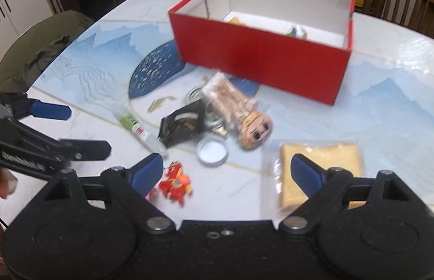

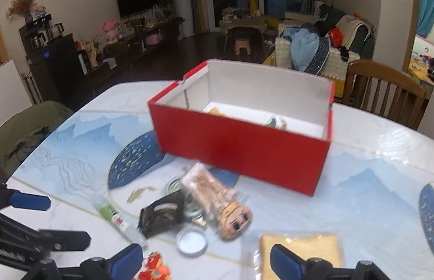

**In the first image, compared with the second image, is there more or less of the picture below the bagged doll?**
More.

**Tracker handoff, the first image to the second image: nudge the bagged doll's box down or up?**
Down.

